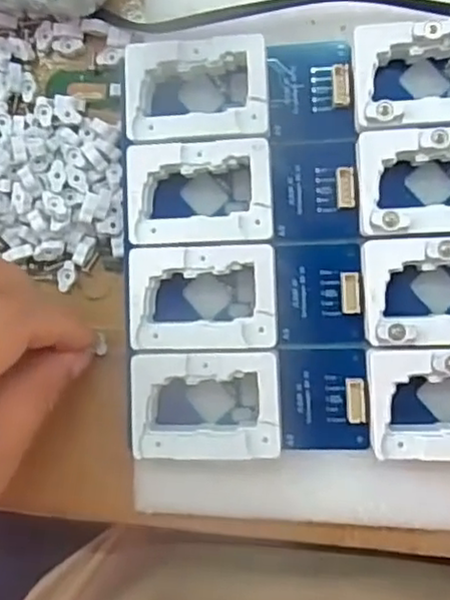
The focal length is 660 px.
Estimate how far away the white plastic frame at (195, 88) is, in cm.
26.8
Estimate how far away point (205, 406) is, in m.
0.250
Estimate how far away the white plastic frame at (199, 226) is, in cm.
26.5
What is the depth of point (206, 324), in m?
0.253
